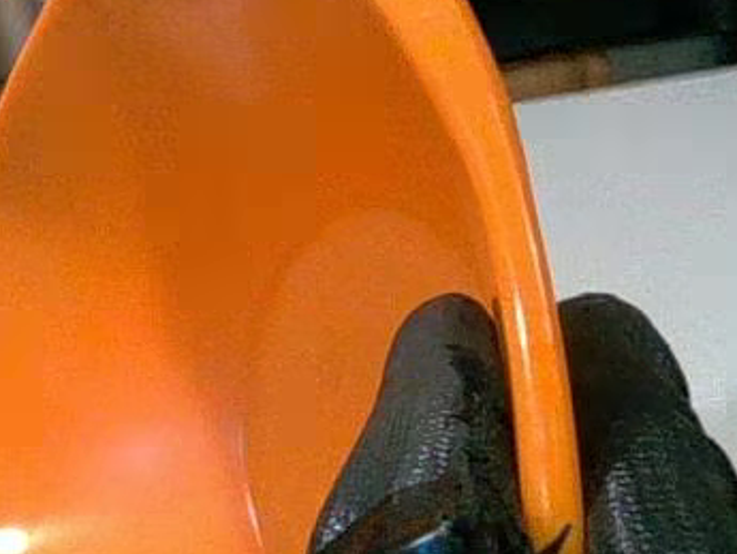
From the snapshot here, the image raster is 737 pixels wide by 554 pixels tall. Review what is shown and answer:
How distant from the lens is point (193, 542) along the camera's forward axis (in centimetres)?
20.3

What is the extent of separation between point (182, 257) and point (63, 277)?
34 millimetres

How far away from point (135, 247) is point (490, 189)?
153mm

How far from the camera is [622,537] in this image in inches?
2.38

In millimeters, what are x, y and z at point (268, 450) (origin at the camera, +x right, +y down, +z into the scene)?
(-22, 38, 195)

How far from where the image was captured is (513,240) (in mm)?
69

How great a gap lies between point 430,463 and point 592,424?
1.5 cm

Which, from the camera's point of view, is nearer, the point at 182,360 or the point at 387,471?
the point at 387,471

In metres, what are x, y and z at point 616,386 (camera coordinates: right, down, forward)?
(0.022, 0.010, 0.074)

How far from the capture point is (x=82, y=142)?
0.20 metres

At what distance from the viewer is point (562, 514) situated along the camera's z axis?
2.49 inches

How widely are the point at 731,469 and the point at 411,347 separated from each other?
0.03m

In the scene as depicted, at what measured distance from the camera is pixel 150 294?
8.34 inches

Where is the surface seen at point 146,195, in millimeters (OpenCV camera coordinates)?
(-49, -18, 201)

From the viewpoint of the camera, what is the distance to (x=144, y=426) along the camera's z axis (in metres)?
0.21

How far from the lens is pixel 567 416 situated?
0.07 meters

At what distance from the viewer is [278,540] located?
0.19 m

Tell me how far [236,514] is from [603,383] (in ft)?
0.47

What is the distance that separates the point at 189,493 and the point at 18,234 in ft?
0.24

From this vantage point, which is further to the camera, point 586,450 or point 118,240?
point 118,240

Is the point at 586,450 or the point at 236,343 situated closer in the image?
the point at 586,450
